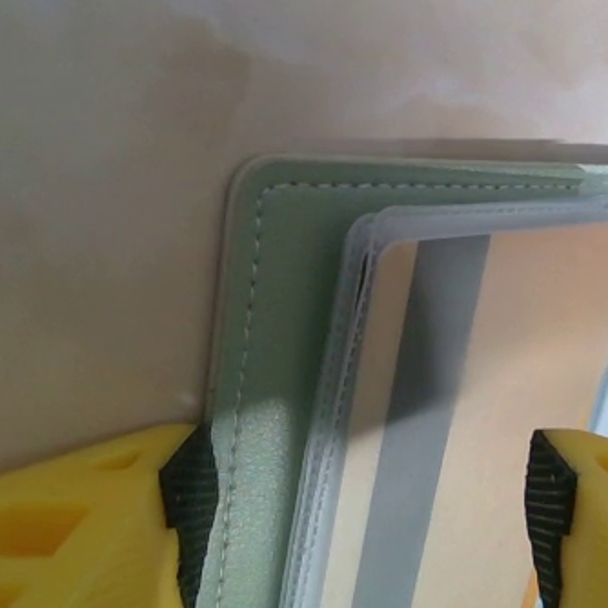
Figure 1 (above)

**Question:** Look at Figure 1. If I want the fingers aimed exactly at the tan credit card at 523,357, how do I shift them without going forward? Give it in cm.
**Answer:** Lining up the fingers on the tan credit card at 523,357 means moving them 2.4 centimetres right and 0.1 centimetres up.

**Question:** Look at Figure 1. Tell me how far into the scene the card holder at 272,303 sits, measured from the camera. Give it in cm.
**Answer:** The depth at the card holder at 272,303 is 8.9 centimetres.

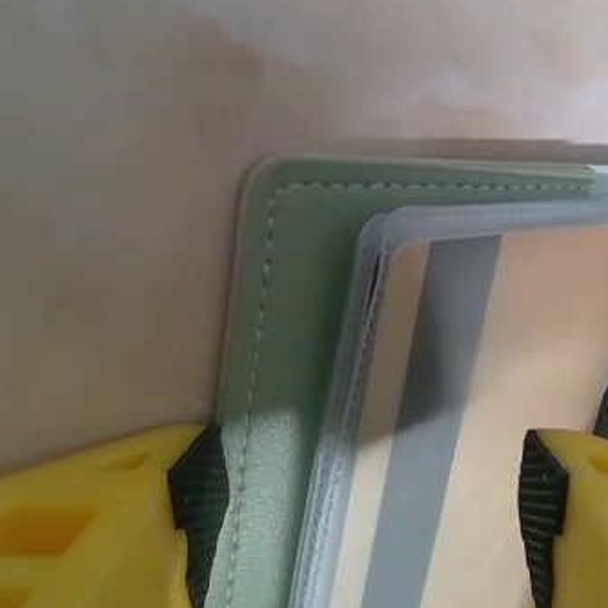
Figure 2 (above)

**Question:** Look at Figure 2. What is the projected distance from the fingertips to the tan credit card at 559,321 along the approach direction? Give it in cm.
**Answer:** The forward offset of the tan credit card at 559,321 from the gripper's fingertips along the gripper's pointing direction is 2.1 centimetres.

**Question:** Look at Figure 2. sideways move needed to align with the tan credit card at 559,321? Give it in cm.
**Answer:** To be in line with the tan credit card at 559,321, the fingertips should slide 2.9 centimetres right.

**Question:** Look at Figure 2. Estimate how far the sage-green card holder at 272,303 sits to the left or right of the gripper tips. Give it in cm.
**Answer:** To be in line with the sage-green card holder at 272,303, the fingertips should slide 1.2 centimetres left.

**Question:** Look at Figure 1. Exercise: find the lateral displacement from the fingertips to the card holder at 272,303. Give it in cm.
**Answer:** The lateral shift required before the jaws line up with the card holder at 272,303 is 1.2 centimetres left.

